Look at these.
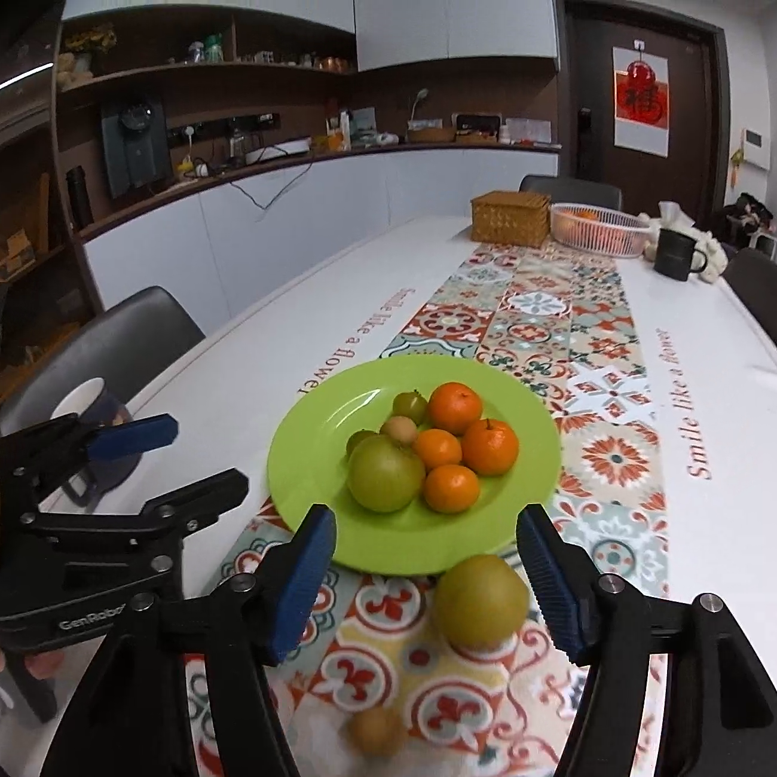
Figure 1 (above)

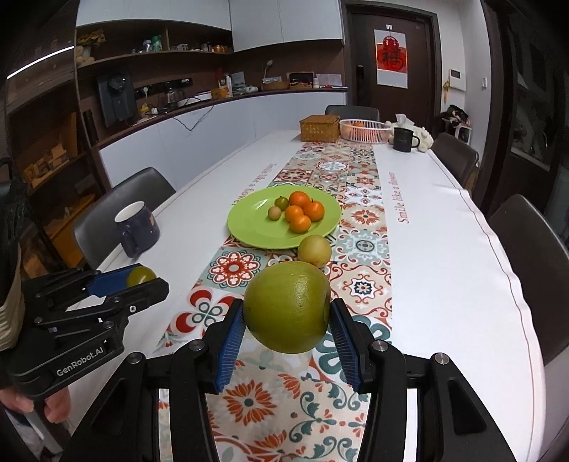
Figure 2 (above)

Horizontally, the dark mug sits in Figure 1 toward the right.
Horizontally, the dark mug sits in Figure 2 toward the left.
